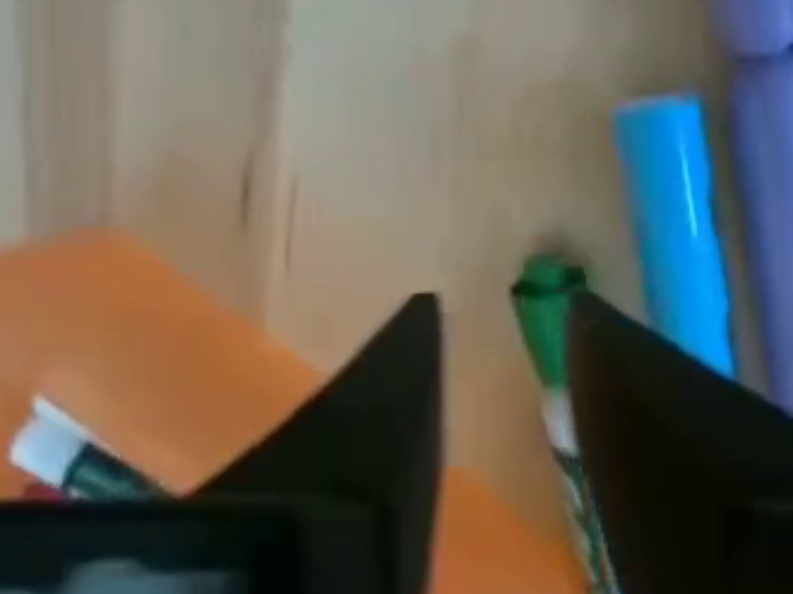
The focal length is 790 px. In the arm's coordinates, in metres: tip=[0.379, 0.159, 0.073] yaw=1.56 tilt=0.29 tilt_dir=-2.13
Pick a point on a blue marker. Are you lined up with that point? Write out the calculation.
Blue marker: pixel (669, 179)
Spot straight below the gripper: (570, 218)
Error right in the picture: about 0.021 m
Error up in the picture: about 0.013 m
Picture right, in the arm's axes = (cos(yaw), sin(yaw)) = (cos(1.56), sin(1.56)) = (0.011, 1.000)
Picture up, in the arm's axes = (-sin(yaw), cos(yaw)) = (-1.000, 0.011)
Move = error right * picture right + error up * picture up = 0.021 * (0.011, 1.000) + 0.013 * (-1.000, 0.011) = (-0.013, 0.021) m
Goal = tip + move = (0.379, 0.159) + (-0.013, 0.021) = (0.366, 0.180) m
Distance to move = sqrt((-0.013)^2 + 0.021^2) = 0.025 m
Lined up (within 0.02 m)? 0.025 >= 0.02, so no
